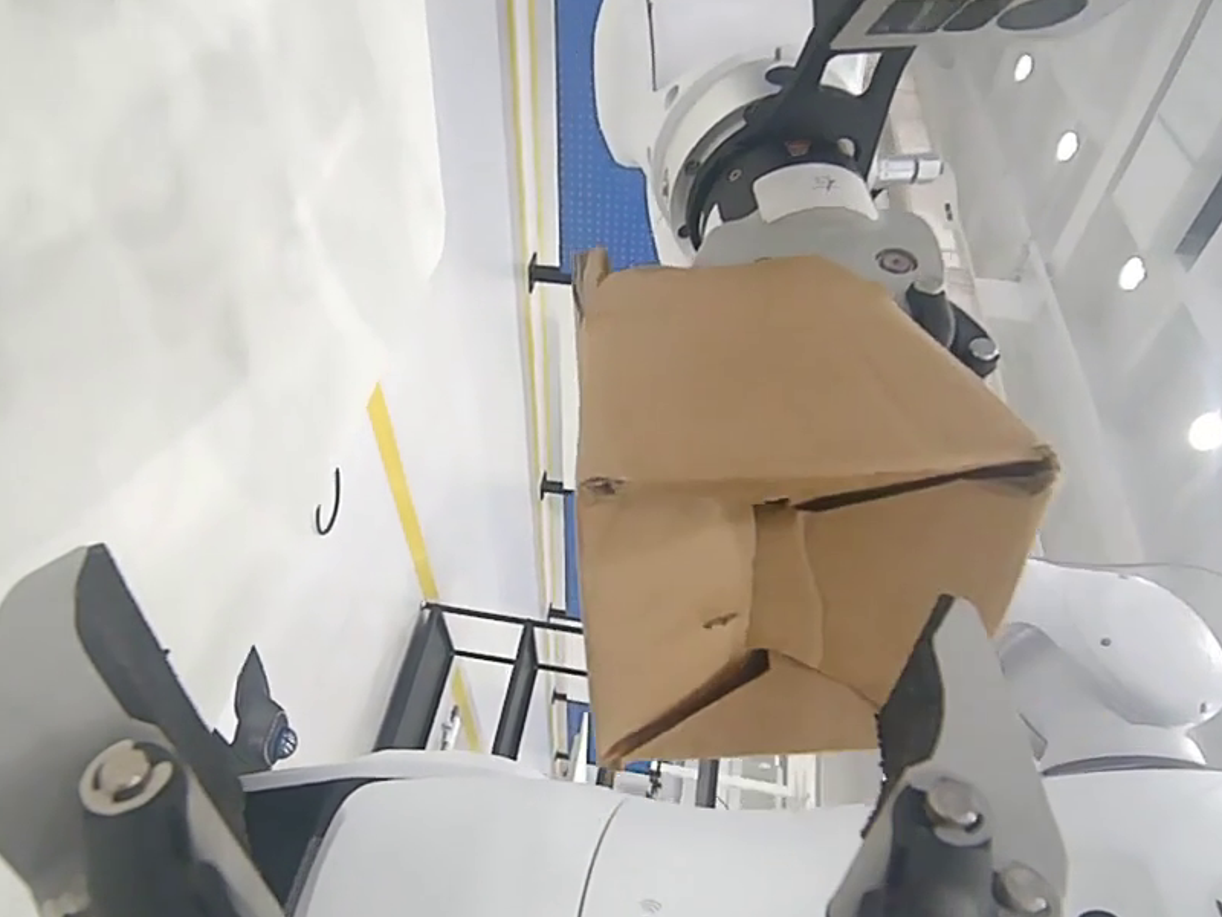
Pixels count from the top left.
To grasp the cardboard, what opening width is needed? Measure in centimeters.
~8.1 centimetres

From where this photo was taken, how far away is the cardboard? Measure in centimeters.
~12.4 centimetres

